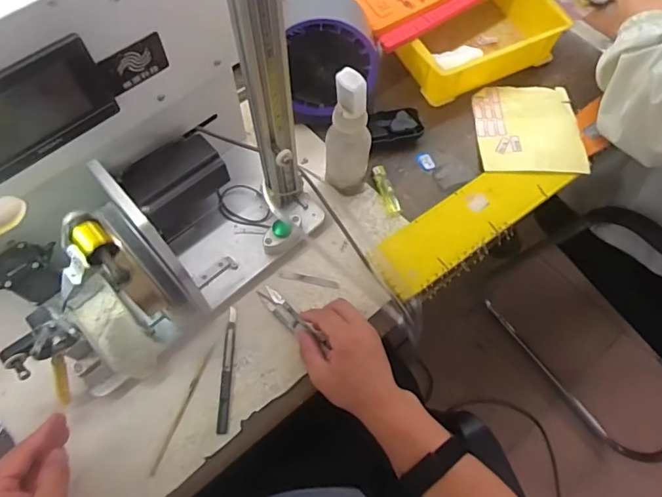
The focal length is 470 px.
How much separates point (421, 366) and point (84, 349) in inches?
35.74

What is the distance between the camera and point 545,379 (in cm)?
119.8

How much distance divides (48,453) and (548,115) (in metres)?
0.763

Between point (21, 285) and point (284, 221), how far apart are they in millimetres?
294

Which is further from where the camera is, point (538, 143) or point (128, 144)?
point (538, 143)

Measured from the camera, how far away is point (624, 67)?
633mm

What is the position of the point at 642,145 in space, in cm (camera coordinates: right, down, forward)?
(40.7, -13.5, 61.9)

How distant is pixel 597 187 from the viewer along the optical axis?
0.807 metres

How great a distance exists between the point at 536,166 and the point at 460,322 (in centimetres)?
66.9

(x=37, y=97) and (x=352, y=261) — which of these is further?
(x=352, y=261)

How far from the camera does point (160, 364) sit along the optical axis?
551 mm

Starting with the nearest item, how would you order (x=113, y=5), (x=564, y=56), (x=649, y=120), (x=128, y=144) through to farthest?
(x=113, y=5)
(x=128, y=144)
(x=649, y=120)
(x=564, y=56)

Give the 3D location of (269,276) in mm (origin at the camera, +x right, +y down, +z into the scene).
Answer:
(-78, 36, 607)

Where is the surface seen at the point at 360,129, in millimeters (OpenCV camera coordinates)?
(35, -143, 569)

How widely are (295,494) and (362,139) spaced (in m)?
0.443

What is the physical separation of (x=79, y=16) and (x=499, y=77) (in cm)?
58.8

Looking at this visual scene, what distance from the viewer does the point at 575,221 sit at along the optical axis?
2.778ft

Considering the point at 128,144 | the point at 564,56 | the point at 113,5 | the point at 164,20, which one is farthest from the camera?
the point at 564,56

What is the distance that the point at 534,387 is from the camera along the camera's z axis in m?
1.197

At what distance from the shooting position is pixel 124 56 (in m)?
0.406

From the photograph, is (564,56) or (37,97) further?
(564,56)

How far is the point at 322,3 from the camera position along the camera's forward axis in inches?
24.39

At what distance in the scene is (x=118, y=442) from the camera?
52.1cm
